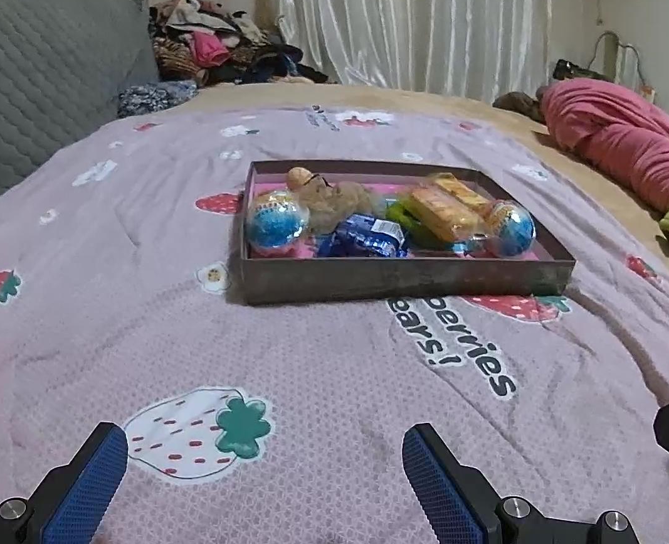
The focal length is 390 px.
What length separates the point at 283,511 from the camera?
0.145m

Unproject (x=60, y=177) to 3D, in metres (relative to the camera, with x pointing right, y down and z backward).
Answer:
(-0.415, -0.163, -0.482)

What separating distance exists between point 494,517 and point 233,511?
120 mm

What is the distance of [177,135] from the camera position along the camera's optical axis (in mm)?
644

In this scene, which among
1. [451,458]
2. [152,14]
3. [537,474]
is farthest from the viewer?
[152,14]

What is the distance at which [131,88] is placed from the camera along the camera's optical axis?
1.108 meters

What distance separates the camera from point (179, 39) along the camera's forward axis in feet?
5.014

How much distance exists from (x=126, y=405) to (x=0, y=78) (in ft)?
2.612

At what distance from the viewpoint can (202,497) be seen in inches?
5.66

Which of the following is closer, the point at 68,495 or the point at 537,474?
the point at 68,495

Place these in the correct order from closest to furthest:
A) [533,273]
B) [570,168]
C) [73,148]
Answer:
1. [533,273]
2. [73,148]
3. [570,168]

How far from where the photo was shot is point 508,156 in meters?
0.681

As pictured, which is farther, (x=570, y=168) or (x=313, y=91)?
(x=313, y=91)

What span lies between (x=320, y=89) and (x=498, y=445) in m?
1.462

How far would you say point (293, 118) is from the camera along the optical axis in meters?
0.769

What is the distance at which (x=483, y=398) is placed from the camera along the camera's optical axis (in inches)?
8.30

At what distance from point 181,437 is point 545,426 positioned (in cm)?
20.4

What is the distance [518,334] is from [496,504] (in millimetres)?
220

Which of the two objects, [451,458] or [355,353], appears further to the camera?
[355,353]

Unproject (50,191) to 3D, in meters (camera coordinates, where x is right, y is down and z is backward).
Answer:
(-0.396, -0.132, -0.438)

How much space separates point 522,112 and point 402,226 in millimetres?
1656

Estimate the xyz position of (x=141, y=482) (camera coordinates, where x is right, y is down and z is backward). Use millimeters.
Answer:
(-87, 96, -143)

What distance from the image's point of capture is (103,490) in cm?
7.9
